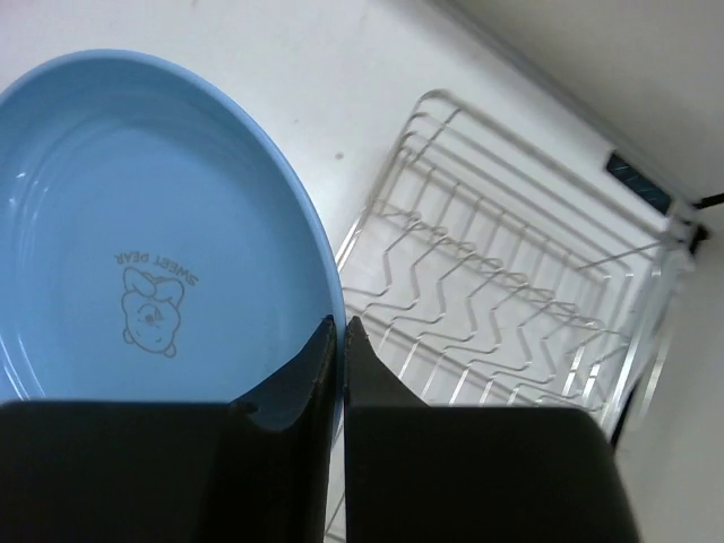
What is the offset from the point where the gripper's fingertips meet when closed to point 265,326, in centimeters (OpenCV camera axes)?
(-3.2, 0.2, 2.5)

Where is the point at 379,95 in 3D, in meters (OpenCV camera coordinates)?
(0.018, -0.196, 0.473)

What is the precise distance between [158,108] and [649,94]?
20.86 inches

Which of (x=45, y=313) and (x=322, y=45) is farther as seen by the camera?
(x=322, y=45)

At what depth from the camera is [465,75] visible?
50.1 centimetres

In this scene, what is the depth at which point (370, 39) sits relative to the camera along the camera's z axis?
47.6cm

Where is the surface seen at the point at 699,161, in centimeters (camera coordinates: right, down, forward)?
(41.2, -14.3, 53.4)

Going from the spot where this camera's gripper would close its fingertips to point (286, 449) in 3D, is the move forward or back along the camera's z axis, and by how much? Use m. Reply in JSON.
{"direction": "back", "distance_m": 0.104}

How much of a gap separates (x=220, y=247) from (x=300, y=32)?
1.220 feet

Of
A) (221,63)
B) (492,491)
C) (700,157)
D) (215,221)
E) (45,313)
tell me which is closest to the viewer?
(492,491)

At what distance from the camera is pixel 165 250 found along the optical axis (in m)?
0.184

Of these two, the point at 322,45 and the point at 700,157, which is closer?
the point at 322,45

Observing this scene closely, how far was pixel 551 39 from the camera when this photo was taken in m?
0.487

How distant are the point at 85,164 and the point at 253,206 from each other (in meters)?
0.080

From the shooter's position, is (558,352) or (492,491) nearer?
(492,491)

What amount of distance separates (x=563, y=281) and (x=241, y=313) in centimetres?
43.1

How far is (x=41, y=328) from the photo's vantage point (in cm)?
20.4

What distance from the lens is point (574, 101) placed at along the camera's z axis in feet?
1.757

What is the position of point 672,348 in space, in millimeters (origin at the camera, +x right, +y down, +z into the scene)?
(396, 90, 559)

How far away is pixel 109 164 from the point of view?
18.2cm

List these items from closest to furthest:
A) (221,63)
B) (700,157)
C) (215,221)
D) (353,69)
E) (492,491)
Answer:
(492,491) < (215,221) < (221,63) < (353,69) < (700,157)

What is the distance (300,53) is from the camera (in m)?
0.456

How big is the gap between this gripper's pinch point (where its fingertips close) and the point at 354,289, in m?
0.296

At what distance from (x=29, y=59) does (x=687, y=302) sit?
782 millimetres

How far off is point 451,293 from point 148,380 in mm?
337

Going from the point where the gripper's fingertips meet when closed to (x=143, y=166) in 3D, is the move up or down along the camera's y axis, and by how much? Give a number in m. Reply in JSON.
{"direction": "up", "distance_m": 0.062}

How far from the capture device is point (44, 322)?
8.02 inches
